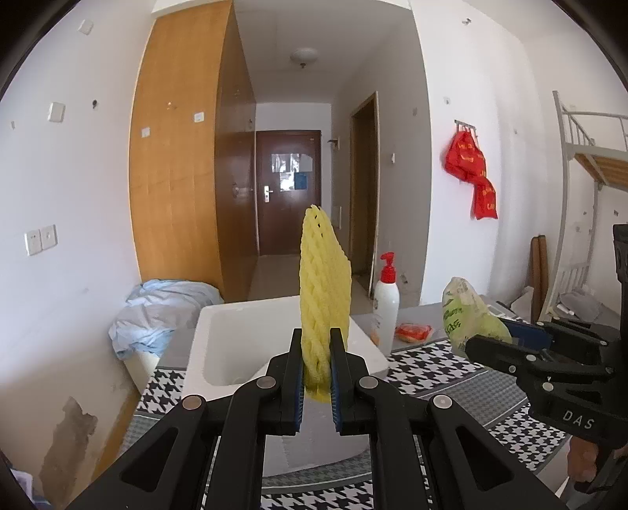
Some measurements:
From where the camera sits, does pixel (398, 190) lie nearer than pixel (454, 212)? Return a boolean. False
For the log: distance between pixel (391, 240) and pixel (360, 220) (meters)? They're about 1.02 m apart.
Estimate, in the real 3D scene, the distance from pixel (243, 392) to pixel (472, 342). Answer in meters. Roughly 0.14 m in a straight line.
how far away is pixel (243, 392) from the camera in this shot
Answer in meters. I'd estimate 0.07 m.
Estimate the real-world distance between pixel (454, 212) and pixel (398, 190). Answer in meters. I'd say 0.50 m.
